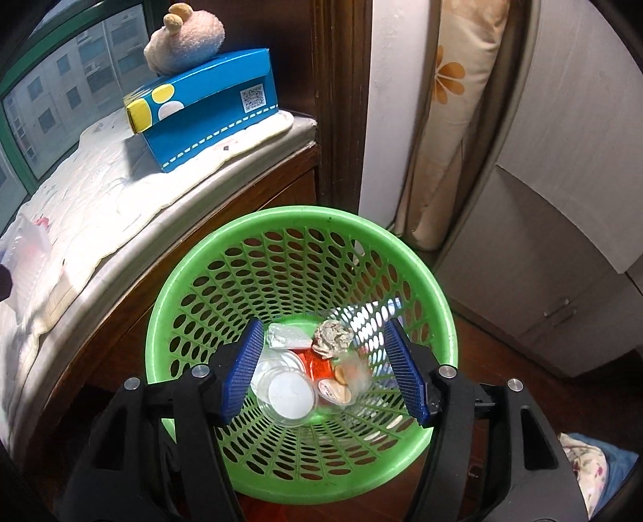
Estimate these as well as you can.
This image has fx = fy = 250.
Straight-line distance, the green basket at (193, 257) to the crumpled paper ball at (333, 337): 23.8 cm.
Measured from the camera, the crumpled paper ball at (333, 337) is 36.2 cm away.
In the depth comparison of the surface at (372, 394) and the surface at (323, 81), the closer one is the surface at (323, 81).
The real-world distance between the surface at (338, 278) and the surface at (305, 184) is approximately 13.3 cm.
